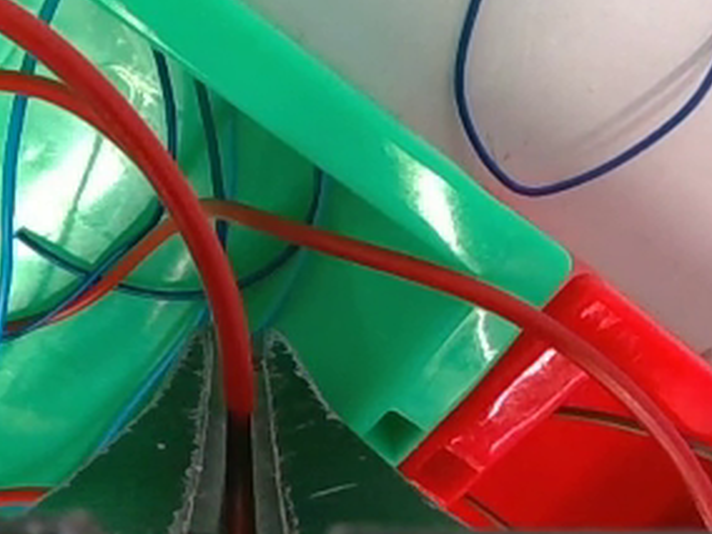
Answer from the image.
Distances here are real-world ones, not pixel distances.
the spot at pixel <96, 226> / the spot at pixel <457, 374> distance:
4 in
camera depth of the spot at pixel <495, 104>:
8 in
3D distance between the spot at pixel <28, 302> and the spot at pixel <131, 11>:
4 in
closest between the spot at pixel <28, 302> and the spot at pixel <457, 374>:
the spot at pixel <457, 374>
